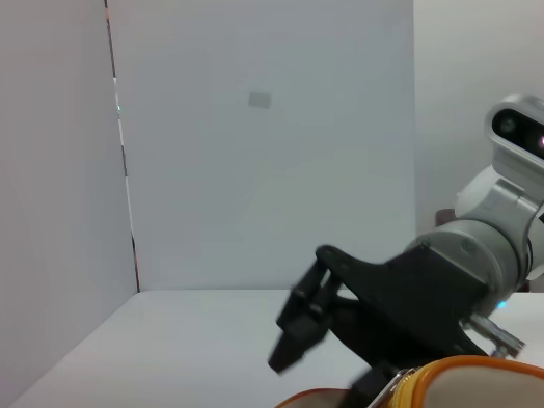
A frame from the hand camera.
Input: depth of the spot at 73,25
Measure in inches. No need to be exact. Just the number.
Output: 30
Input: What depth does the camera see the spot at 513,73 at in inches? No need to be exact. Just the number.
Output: 92
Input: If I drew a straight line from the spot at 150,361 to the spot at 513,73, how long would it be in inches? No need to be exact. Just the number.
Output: 80
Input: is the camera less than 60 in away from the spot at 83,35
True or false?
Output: True
